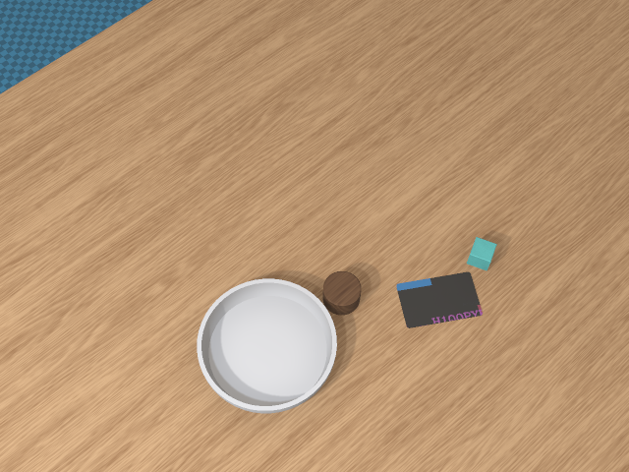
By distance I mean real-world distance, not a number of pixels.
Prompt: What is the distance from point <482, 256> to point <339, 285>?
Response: approximately 16.3 cm

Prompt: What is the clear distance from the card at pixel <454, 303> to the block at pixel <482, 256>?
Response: approximately 0.9 cm

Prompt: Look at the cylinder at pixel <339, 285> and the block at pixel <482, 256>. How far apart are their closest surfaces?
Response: approximately 12.8 cm

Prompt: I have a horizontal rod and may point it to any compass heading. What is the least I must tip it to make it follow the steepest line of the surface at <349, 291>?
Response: approximately 0 deg

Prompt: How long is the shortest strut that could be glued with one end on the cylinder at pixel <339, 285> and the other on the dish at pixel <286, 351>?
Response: approximately 0.7 cm

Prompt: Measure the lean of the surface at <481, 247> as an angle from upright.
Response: approximately 90 deg

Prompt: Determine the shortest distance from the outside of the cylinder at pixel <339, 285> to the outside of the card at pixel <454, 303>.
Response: approximately 4.3 cm

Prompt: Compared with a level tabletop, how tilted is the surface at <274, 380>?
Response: approximately 0 deg

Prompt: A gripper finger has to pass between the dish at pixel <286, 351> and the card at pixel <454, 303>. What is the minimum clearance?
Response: approximately 8.1 cm

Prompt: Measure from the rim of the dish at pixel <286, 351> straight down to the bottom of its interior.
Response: approximately 2.3 cm

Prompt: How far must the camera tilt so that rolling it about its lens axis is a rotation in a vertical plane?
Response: approximately 62 deg

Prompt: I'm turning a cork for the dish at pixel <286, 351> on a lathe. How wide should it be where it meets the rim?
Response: approximately 13.7 cm

